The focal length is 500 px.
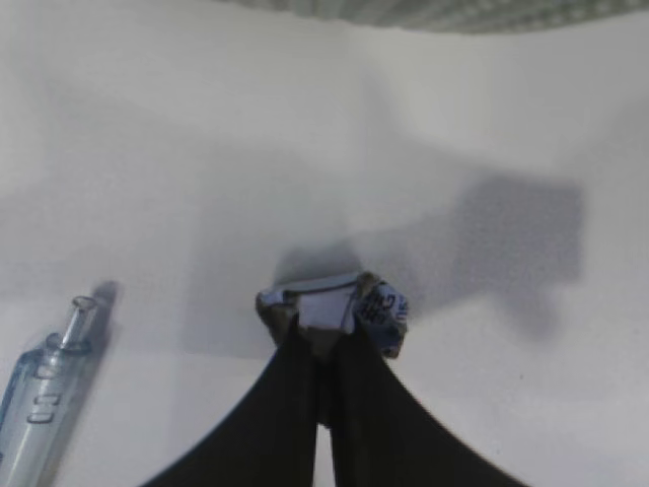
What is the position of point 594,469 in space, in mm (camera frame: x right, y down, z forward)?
(74, 68, 138)

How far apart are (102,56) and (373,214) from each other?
74 mm

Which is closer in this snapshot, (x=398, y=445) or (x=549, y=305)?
(x=398, y=445)

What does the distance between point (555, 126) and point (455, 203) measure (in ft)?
0.099

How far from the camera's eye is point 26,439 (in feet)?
0.399

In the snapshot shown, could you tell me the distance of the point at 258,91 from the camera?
120 millimetres

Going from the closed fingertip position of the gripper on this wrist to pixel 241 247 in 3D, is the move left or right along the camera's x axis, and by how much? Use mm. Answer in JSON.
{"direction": "left", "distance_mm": 20}

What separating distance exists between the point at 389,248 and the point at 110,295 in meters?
0.072

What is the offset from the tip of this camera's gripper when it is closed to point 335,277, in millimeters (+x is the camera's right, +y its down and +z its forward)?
(3, -13, -2)

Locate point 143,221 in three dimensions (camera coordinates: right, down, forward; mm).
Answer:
(-45, -1, 124)

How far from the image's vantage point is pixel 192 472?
62mm

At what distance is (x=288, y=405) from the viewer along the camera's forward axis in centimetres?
7.9

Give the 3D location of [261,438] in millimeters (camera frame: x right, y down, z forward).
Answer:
(-9, 30, 70)

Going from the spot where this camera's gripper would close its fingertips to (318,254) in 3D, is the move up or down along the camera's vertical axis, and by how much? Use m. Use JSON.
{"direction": "up", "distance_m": 0.018}

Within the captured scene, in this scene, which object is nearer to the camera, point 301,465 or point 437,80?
point 301,465

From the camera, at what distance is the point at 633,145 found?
125 mm

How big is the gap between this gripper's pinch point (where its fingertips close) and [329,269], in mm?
15

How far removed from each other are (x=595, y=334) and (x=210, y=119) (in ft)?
0.372

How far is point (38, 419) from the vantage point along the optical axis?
0.397 ft

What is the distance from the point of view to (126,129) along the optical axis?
4.72 inches

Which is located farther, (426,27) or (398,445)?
(426,27)

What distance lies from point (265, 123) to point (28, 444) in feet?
0.319

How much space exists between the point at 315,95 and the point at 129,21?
0.046m

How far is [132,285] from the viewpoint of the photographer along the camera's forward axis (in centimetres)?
12.6

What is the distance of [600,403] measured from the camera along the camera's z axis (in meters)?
0.135
